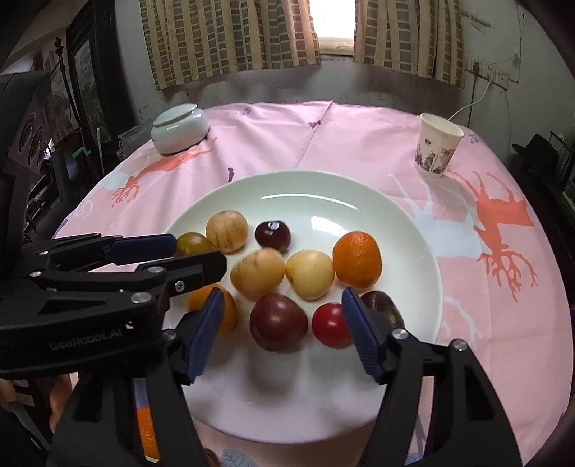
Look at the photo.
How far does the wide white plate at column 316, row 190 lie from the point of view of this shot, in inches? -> 9.5 inches
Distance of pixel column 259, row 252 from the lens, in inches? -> 6.2 inches
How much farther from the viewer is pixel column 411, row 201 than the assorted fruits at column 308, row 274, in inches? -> 3.4 inches
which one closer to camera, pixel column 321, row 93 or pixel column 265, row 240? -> pixel column 265, row 240
